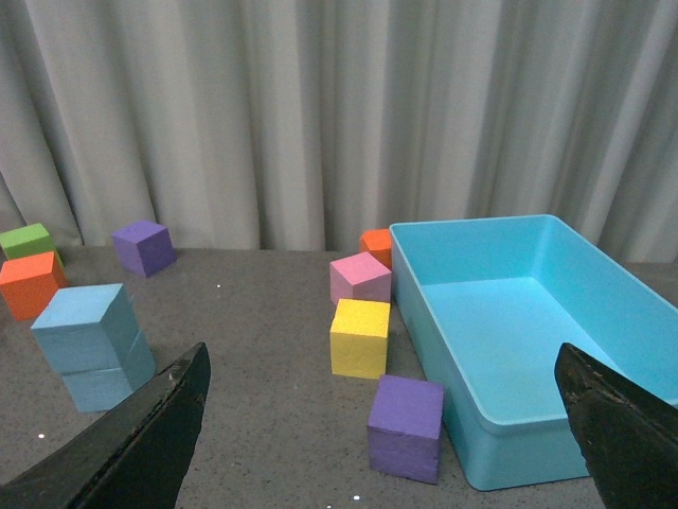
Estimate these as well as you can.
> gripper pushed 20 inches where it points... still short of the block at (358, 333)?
Nope.
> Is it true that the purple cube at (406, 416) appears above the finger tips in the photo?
Nope.
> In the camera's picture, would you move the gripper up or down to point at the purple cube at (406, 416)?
That's a move down.
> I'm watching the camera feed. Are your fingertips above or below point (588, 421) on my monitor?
In the photo, the fingertips are above point (588, 421).
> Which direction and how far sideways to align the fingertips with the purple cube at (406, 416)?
Should be 1.8 inches right.
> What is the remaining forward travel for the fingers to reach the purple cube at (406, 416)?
Roughly 6.3 inches.
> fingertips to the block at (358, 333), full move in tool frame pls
It's 0.4 inches right, 8.2 inches down and 10.1 inches forward.
